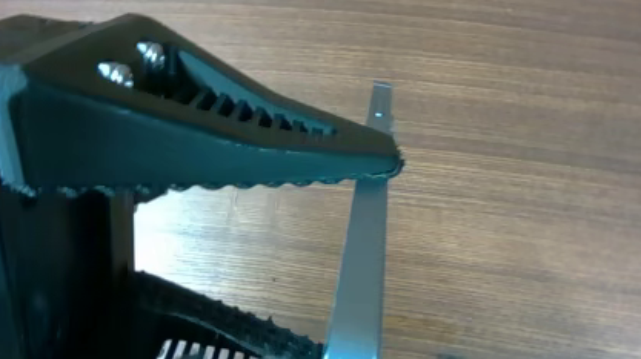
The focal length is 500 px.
Work out how far the point at [563, 48] is from the point at [68, 155]. Report lengths in centimeters.
approximately 47.5 centimeters

Between the point at [348, 286] and the point at [426, 74], how much farther out is the latter, in centimeters?
approximately 37.2 centimeters

How far is it from the point at [219, 82] over to the point at [426, 74], in centimeters?
approximately 36.1 centimeters

Which object has the greater depth, the point at [68, 155] or the point at [311, 97]?
the point at [311, 97]

Which sits further from the lens, the point at [219, 82] or the point at [563, 48]?
the point at [563, 48]

How distant is the point at [320, 46] from the point at [311, 97], in centimeters?
approximately 5.5 centimeters

I need to know: is the point at [320, 46] over 30 centimeters from the camera? (yes/no)
yes

